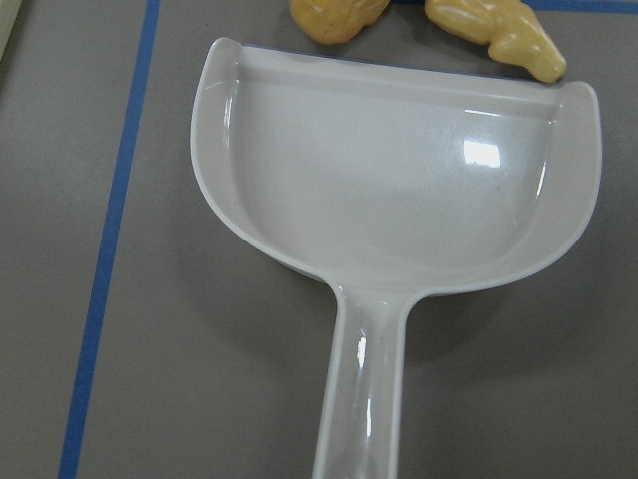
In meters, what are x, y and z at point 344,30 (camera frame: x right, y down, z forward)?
(0.016, -0.136, 0.298)

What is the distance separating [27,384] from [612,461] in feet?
1.067

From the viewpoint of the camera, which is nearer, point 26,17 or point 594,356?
point 594,356

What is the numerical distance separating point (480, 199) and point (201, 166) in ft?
0.552

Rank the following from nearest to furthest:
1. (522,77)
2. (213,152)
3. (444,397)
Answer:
(444,397) < (213,152) < (522,77)

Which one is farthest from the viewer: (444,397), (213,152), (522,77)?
(522,77)

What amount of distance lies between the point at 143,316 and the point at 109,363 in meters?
0.031

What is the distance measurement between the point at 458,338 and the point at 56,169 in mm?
269

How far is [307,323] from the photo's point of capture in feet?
0.879

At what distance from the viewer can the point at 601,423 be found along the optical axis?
25.2cm

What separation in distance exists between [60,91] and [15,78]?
34 mm

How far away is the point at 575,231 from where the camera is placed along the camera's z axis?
24.7 cm

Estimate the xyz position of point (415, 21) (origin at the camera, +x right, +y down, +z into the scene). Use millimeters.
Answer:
(66, -153, 321)

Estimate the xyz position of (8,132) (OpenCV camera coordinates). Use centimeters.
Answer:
(-20.4, -7.2, 30.3)

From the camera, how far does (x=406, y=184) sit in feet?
0.942

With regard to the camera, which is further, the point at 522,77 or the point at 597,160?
the point at 522,77

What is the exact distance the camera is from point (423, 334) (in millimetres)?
265

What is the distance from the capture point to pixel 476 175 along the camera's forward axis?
0.945 ft

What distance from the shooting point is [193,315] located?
0.887ft

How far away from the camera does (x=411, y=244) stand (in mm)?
277

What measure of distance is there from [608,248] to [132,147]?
0.990ft

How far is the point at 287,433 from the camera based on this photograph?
0.830ft

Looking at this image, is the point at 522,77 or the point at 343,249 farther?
the point at 522,77
